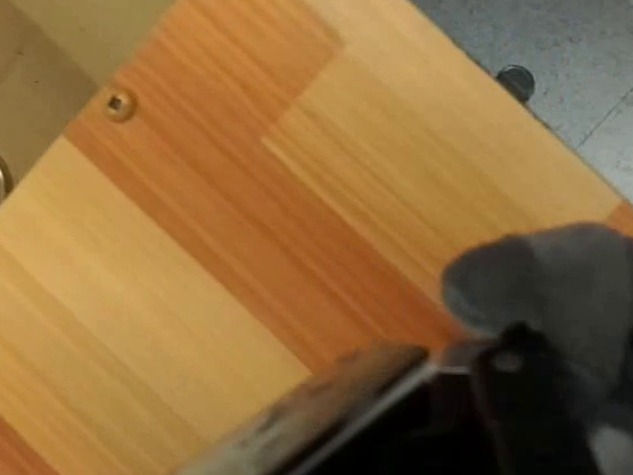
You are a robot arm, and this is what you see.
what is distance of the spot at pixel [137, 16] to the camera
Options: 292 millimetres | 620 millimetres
292 millimetres
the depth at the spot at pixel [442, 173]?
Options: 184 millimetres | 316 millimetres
184 millimetres
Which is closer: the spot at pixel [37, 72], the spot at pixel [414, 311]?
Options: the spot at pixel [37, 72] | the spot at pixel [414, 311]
the spot at pixel [414, 311]
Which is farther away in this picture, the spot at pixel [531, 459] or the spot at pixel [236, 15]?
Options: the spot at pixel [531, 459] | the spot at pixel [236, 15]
the spot at pixel [236, 15]
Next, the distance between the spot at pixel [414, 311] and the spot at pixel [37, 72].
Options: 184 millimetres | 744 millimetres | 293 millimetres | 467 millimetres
184 millimetres
